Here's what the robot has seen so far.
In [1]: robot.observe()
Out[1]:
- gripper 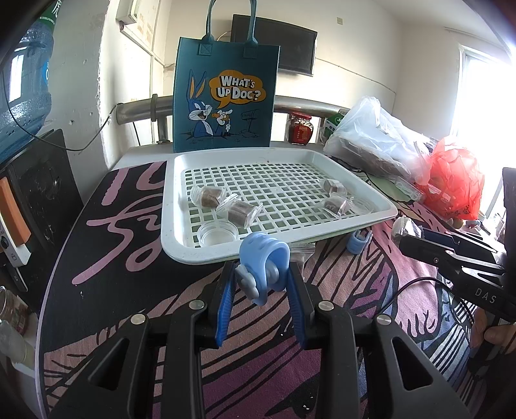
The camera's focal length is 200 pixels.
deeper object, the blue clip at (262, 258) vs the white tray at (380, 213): the white tray
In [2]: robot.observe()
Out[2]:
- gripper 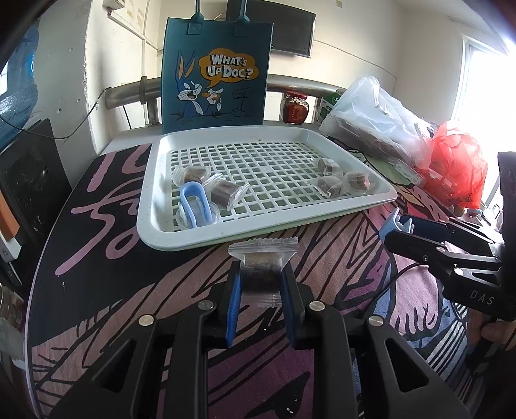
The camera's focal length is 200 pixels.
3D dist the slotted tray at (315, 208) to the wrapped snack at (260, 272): 9.1 centimeters
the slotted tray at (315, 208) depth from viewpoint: 17.3 centimeters
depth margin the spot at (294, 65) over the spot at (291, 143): 95.9 centimeters
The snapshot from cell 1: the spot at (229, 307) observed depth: 9.0 centimeters
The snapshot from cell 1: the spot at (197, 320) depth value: 7.0 centimeters
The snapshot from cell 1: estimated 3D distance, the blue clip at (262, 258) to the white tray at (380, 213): 21.2 centimeters
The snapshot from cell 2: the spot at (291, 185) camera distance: 25.0 centimeters
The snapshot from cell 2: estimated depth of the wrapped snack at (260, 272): 10.6 centimeters
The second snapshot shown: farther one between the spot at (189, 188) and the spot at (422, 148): the spot at (422, 148)
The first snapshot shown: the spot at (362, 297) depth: 16.7 centimeters
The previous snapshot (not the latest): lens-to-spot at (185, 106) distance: 39.2 centimeters
